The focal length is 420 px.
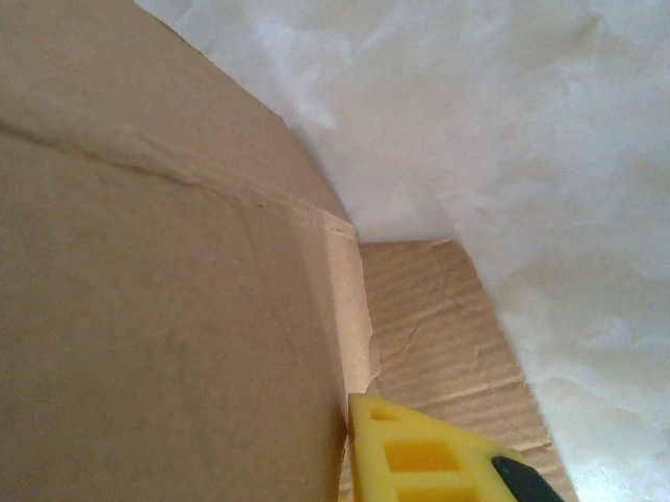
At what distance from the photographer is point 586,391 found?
12.0cm

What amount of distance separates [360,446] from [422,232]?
86 millimetres

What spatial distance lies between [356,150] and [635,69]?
8.4 cm

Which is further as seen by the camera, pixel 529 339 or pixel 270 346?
pixel 529 339

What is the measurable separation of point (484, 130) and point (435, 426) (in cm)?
9.5

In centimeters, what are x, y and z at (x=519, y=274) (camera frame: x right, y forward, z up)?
(5.7, 12.7, -0.7)

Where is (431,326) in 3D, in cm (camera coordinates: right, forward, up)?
(3.2, 13.9, -2.5)

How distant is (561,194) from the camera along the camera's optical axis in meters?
0.12

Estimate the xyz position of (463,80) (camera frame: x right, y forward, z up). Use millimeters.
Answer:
(41, 133, 55)

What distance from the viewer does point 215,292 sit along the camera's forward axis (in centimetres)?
5.9

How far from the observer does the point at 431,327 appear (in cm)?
13.9

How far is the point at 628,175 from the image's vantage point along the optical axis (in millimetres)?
115

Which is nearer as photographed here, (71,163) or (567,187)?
(71,163)

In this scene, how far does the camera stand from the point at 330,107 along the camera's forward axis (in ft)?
0.50

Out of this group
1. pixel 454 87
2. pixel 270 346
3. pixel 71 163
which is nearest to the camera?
pixel 71 163

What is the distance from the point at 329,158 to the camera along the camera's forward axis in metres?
0.15

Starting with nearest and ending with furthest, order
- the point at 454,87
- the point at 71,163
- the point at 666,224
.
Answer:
1. the point at 71,163
2. the point at 666,224
3. the point at 454,87

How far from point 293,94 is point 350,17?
0.03 metres

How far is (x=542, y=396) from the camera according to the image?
125 mm

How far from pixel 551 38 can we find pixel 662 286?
7.8 centimetres

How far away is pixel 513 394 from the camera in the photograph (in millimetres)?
128

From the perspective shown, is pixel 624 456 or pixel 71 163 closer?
pixel 71 163
